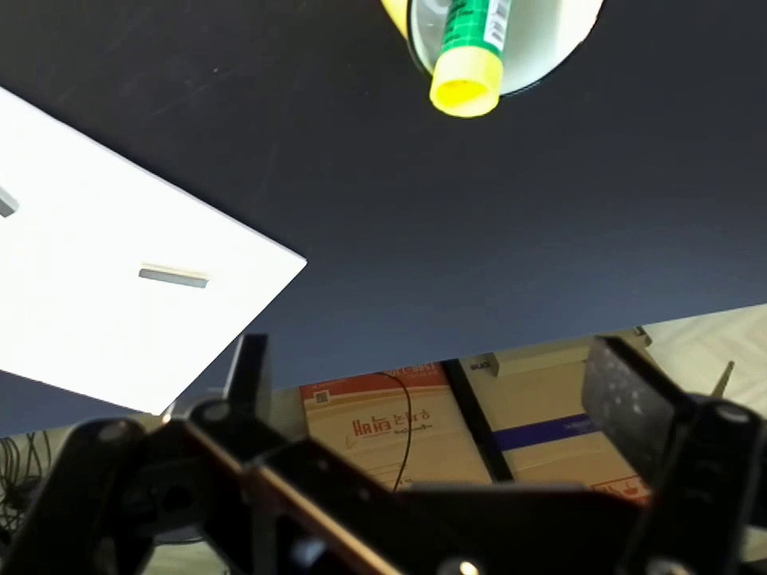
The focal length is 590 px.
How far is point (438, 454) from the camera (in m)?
1.44
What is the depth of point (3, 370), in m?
0.46
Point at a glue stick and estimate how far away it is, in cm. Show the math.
Location: (469, 65)
Edges: (442, 51), (501, 61)
Span in the image = √((501 − 442)² + (61 − 51)²) = 60 px
True span ≈ 2.6 cm
Distance = focal length × true span / span in the image = 590 × 2.6 / 60 = 25.6 cm
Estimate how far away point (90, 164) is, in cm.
36.1
